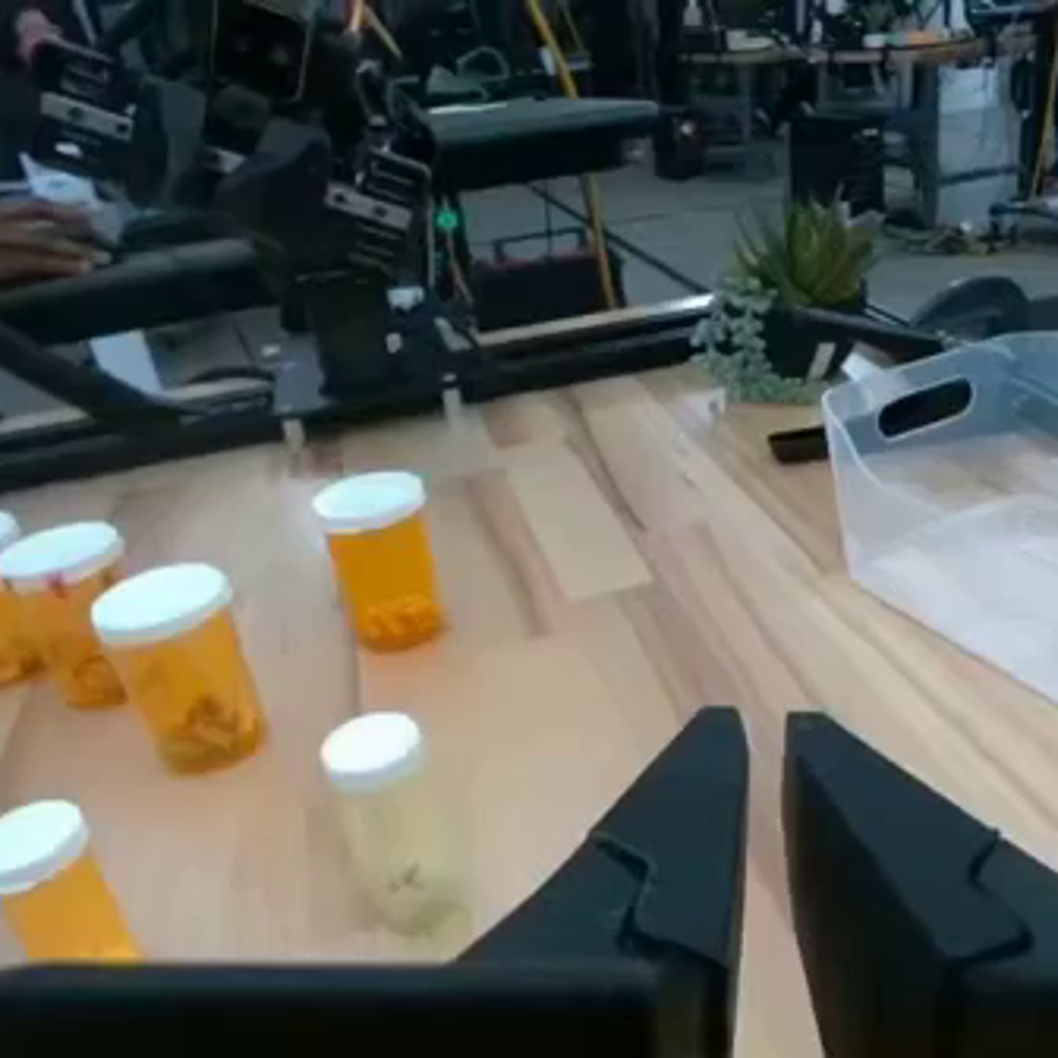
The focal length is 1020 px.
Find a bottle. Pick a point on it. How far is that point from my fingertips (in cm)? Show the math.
Where the fingertips would meet: pixel (774, 745), depth ≈ 10.9 cm
Bottle: pixel (373, 754), depth ≈ 28.1 cm
Forward = object depth - fingertip depth = 28.1 - 10.9 = 17.2 cm
Right of the fingertips ≈ -9.4 cm
Down from the fingertips ≈ 3.2 cm
Total distance = sqrt(forward^2 + right^2 + down^2) = sqrt(17.2^2 + (-9.4)^2 + 3.2^2) = 19.9 cm
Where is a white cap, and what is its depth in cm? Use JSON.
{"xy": [29, 845], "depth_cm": 25.8}
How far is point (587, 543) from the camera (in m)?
0.52
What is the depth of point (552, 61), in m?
1.54
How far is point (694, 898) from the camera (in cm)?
6.5
